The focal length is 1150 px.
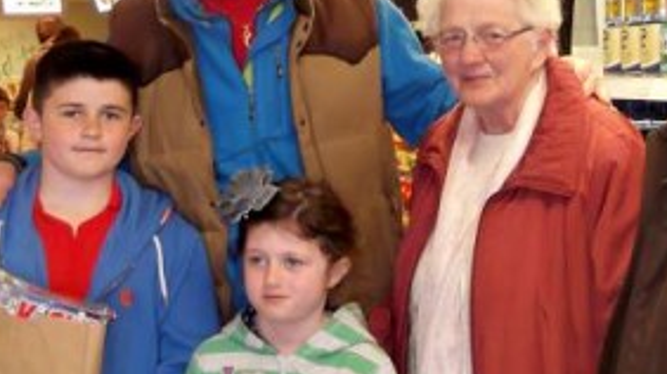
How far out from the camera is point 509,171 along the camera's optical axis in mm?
2159

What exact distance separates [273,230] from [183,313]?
266 mm

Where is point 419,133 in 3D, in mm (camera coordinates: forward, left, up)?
(2833, -214, 132)

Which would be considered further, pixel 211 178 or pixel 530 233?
pixel 211 178

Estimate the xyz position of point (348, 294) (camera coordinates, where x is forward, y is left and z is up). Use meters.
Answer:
(2.60, -0.04, -0.24)

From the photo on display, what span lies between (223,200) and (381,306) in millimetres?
464

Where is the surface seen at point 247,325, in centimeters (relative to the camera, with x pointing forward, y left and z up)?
(230, 17, -27)

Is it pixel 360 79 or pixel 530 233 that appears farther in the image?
pixel 360 79

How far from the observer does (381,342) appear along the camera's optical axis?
2471 mm

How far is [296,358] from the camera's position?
222cm

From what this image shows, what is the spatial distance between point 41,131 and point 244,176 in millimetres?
440

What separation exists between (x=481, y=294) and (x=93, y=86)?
88 cm

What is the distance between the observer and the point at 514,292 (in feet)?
6.90

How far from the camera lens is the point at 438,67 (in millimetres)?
2819

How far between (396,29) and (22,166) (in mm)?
916

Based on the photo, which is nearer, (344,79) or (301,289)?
(301,289)

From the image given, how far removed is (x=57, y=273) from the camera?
7.61 feet

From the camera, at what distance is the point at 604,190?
2084 mm

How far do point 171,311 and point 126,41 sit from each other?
693mm

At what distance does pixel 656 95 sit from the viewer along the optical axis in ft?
10.2

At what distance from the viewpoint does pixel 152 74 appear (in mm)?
2619
